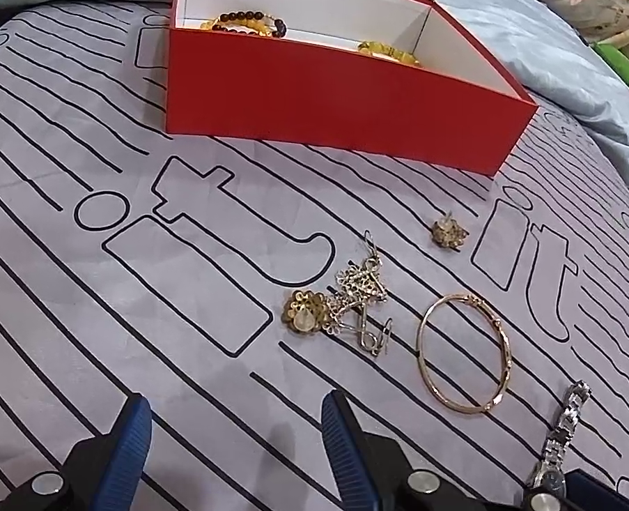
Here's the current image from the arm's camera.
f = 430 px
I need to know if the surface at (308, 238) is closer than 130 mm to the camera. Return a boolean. False
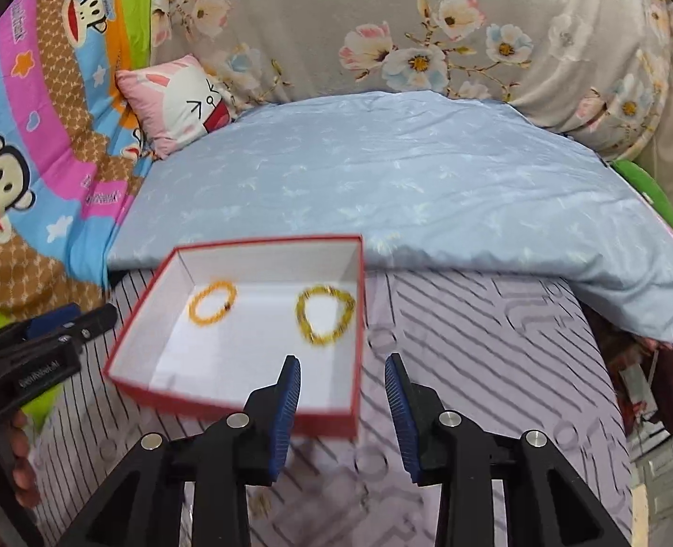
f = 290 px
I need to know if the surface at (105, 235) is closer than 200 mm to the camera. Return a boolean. False
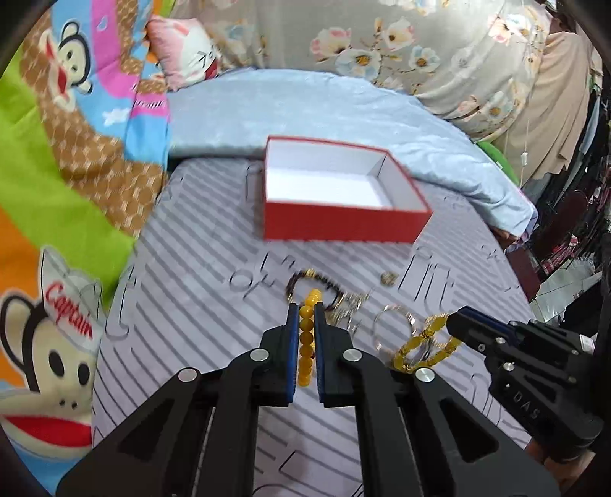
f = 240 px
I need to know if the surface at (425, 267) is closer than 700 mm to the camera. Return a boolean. True
